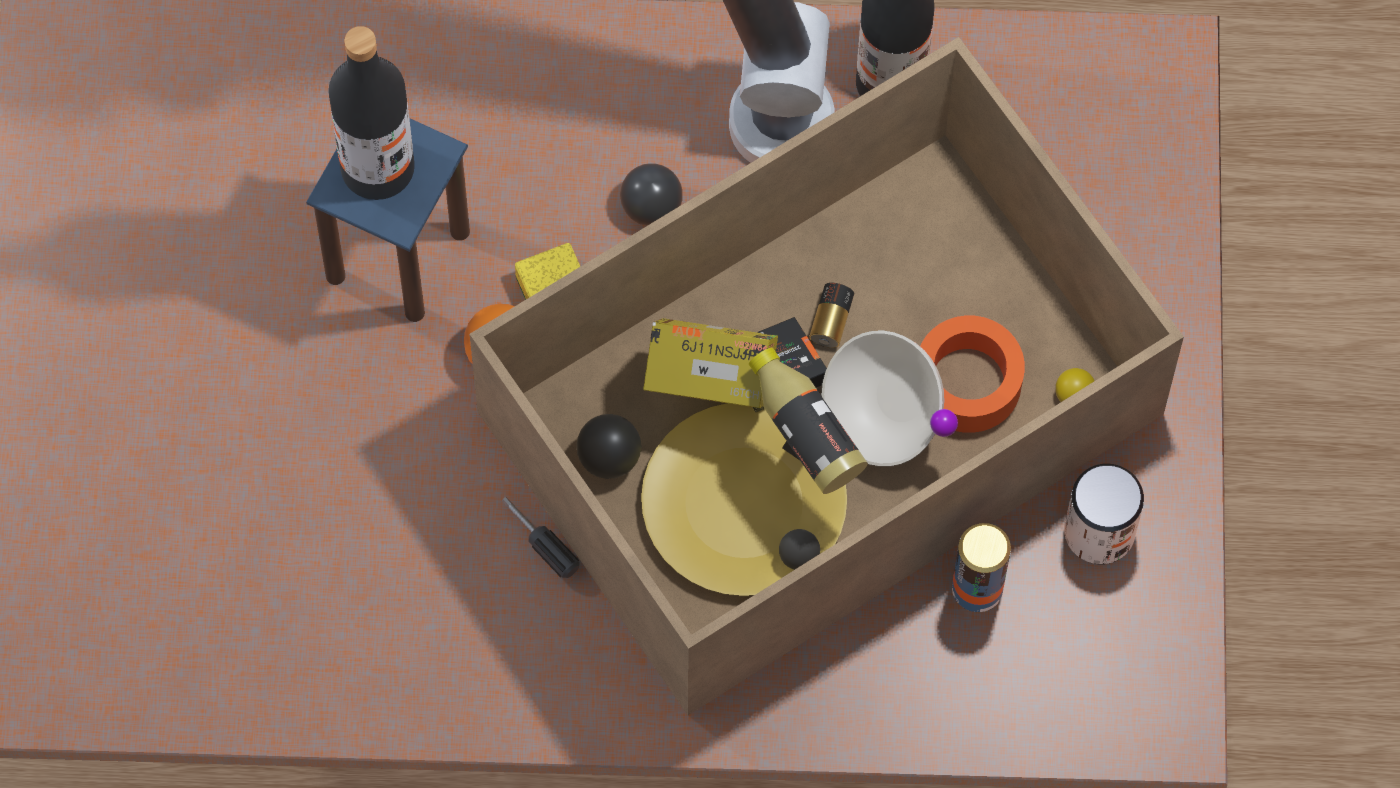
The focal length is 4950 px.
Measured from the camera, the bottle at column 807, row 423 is 5.01 meters away.
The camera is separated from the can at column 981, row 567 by 5.00 meters.
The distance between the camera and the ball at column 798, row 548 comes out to 5.09 meters.
